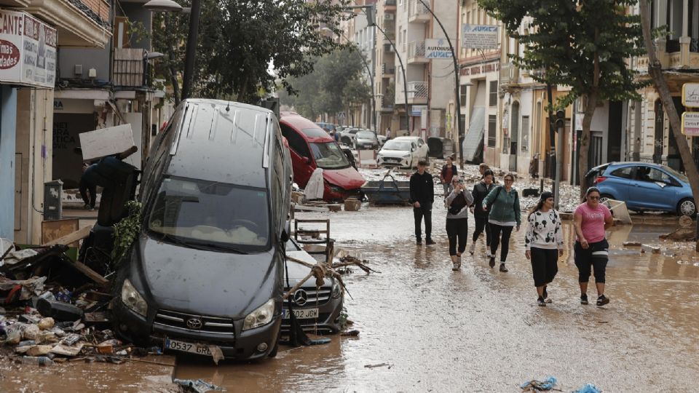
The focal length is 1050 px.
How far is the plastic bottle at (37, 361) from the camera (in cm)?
939.1
